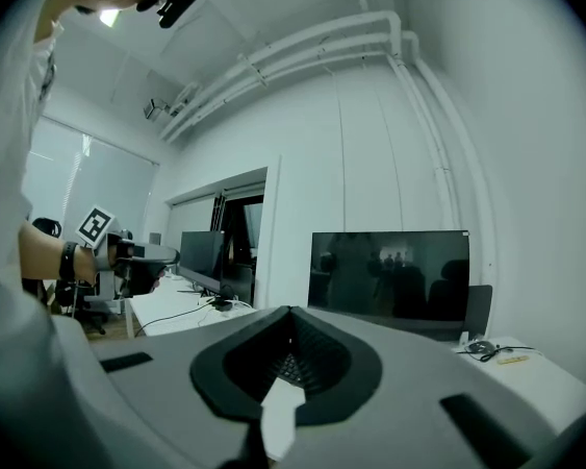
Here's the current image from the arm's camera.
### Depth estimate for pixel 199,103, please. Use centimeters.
148.3

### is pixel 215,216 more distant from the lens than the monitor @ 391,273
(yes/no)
Yes

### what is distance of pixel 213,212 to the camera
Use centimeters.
168.7

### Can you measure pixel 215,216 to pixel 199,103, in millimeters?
1538

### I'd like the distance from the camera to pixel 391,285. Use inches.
20.3

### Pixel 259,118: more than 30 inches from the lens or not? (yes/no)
Yes

